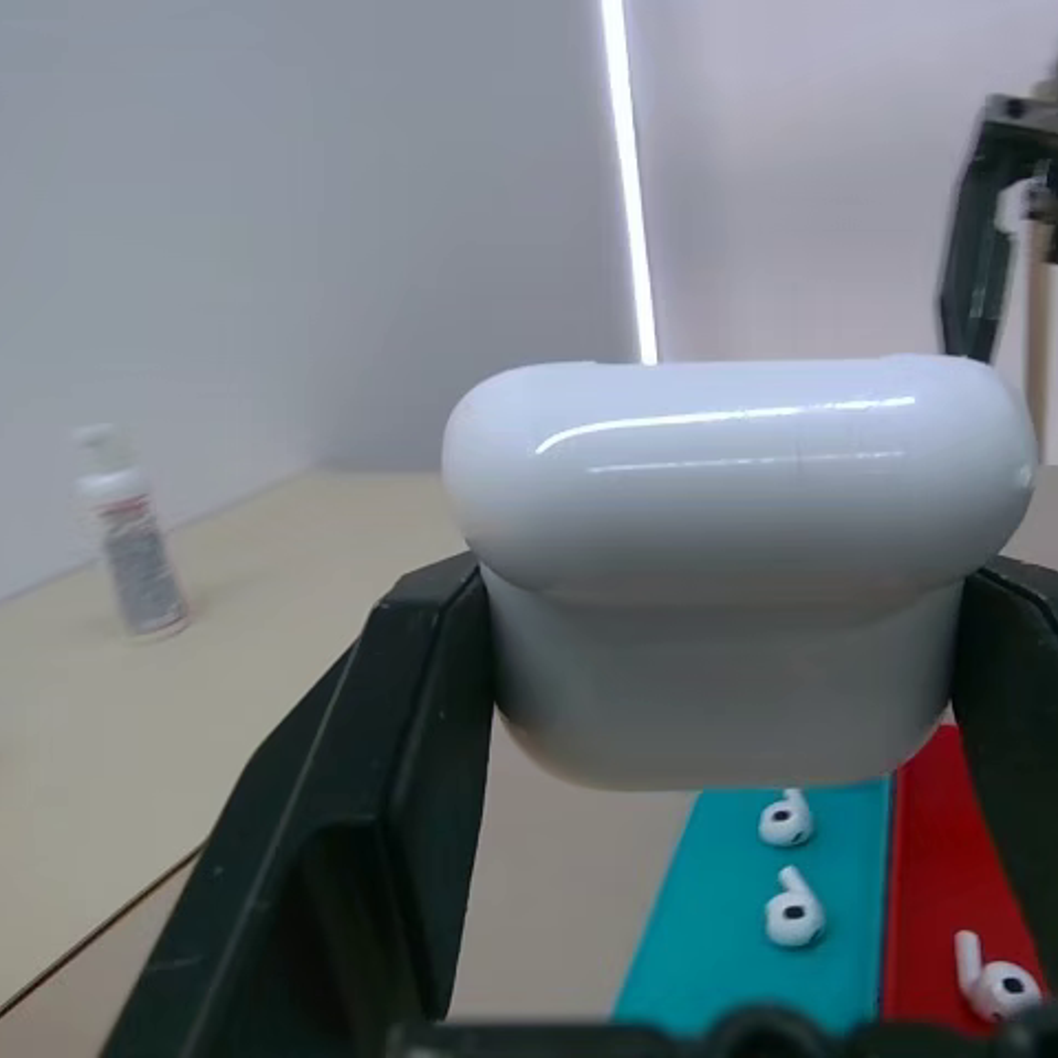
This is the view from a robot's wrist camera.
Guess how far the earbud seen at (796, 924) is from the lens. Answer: 24.4 centimetres.
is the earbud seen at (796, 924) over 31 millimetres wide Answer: No.
